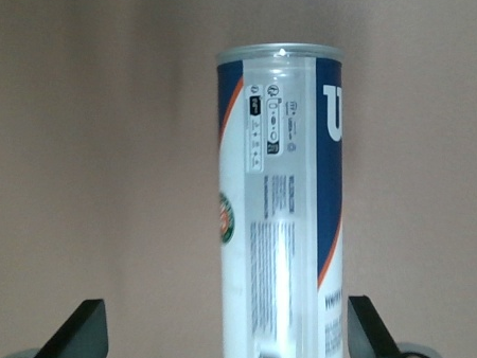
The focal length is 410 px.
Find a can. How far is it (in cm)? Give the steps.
Pixel: (279, 89)
Endpoints: (220, 225), (340, 225)
Span in the image = 340 - 220 = 120 px
Real span ≈ 5.5 cm
Distance from the camera = focal length * real span / span in the image = 410 * 5.5 / 120 = 18.8 cm
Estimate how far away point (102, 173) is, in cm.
30.0
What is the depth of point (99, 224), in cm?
30.2
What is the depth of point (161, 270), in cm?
30.0
